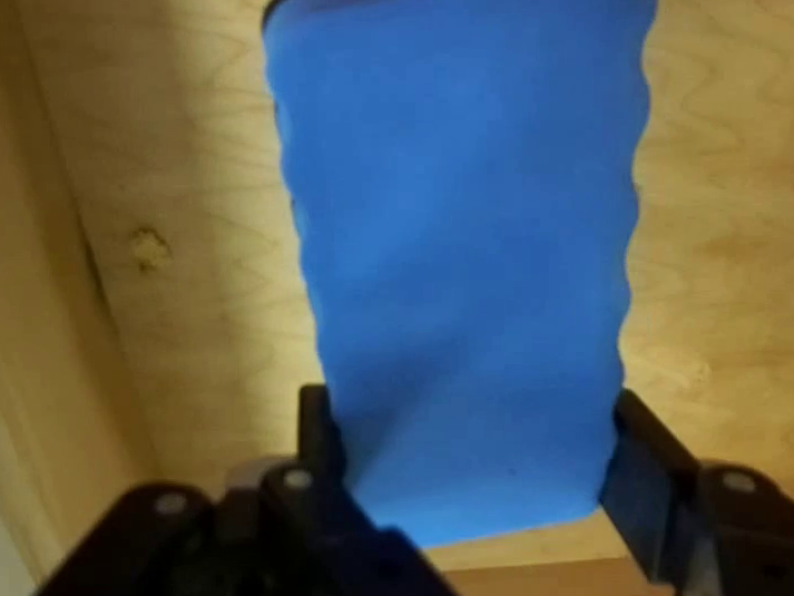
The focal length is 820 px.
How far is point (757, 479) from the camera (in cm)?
12.4
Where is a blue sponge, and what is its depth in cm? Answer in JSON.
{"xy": [459, 82], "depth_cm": 12.1}
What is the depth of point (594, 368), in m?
0.147
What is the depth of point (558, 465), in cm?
15.6
